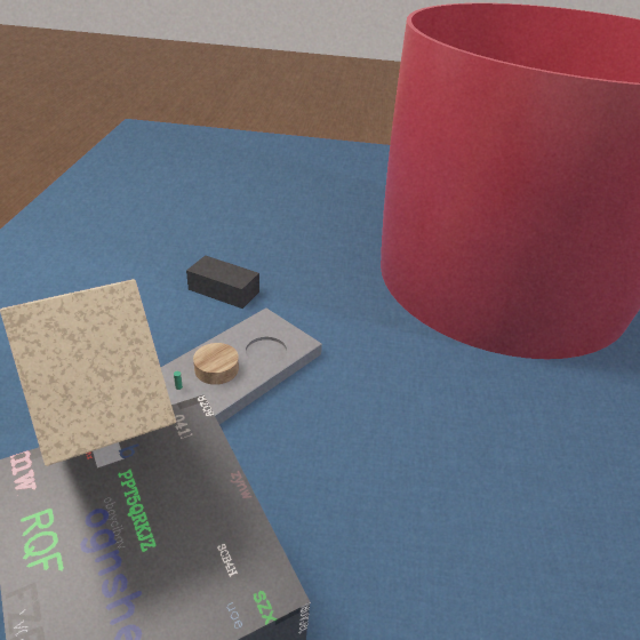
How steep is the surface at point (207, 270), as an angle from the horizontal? 1°
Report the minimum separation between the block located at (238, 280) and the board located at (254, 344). 0.022 metres
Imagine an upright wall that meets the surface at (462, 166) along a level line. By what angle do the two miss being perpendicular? 89°
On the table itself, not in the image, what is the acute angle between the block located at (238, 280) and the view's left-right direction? 25°
